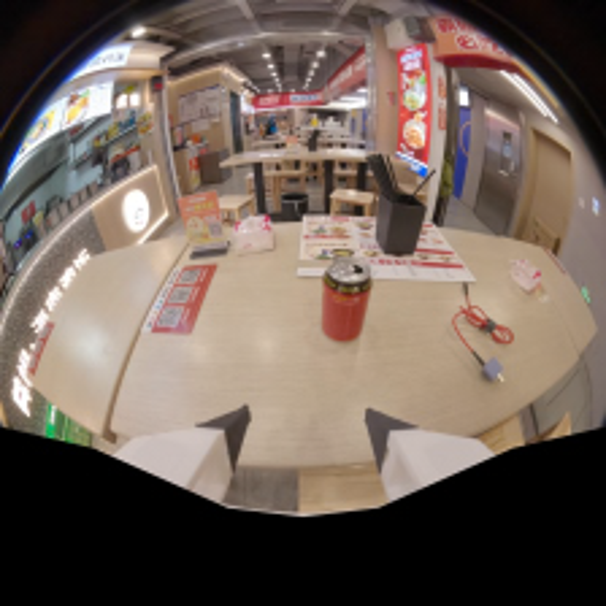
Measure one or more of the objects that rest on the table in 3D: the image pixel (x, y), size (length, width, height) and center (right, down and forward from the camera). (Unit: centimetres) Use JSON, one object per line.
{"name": "red soda can", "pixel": [347, 282], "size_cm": [6.0, 5.1, 11.3], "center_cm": [5.6, 0.5, 32.2]}

